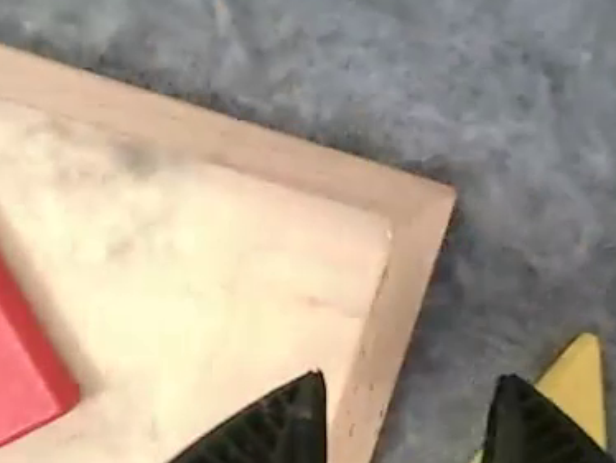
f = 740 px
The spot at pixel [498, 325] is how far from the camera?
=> approx. 0.155 m
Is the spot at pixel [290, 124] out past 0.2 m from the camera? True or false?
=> false
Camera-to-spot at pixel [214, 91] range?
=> approx. 0.157 m
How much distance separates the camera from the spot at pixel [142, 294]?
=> approx. 0.157 m
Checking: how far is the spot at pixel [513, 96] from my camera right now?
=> approx. 0.152 m
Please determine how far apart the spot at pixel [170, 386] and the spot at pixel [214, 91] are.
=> approx. 0.062 m
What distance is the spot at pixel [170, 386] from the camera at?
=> approx. 0.158 m
